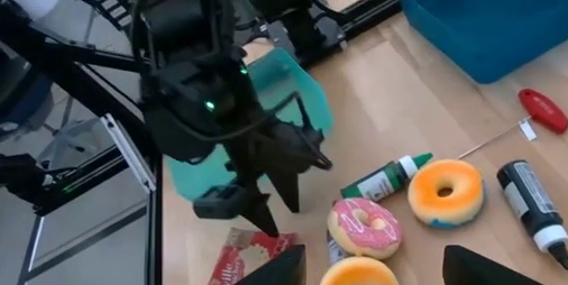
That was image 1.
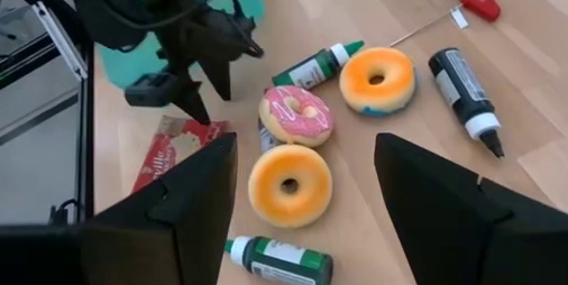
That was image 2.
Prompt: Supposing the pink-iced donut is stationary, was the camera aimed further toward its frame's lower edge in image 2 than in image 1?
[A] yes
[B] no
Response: A

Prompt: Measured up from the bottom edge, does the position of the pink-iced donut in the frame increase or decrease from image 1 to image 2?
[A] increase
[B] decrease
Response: A

